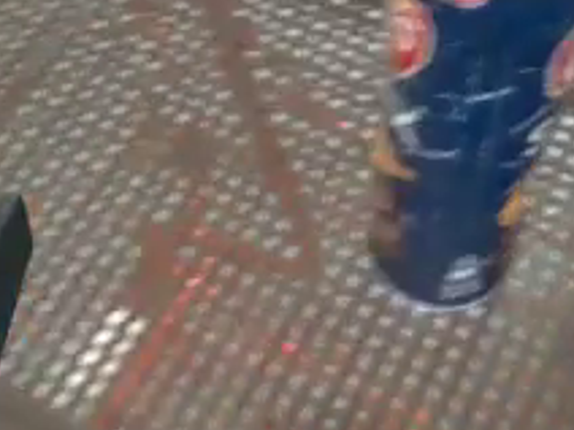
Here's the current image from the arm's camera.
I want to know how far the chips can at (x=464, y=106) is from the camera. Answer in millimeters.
From where the picture was taken, the chips can at (x=464, y=106) is about 282 millimetres away.
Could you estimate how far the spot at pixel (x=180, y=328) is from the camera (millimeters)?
The spot at pixel (x=180, y=328) appears at a camera distance of 406 millimetres.
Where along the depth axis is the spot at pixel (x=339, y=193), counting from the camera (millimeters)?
Looking through the camera, the spot at pixel (x=339, y=193) is about 430 millimetres away.
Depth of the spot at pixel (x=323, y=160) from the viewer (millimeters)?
The estimated depth of the spot at pixel (x=323, y=160) from the camera is 437 millimetres.
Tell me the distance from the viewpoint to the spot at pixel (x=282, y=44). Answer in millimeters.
The range from the camera to the spot at pixel (x=282, y=44) is 469 millimetres.
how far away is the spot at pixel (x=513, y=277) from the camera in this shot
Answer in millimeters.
The distance from the camera to the spot at pixel (x=513, y=277) is 411 millimetres.
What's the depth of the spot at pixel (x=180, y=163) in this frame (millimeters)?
The camera is separated from the spot at pixel (x=180, y=163) by 441 millimetres.
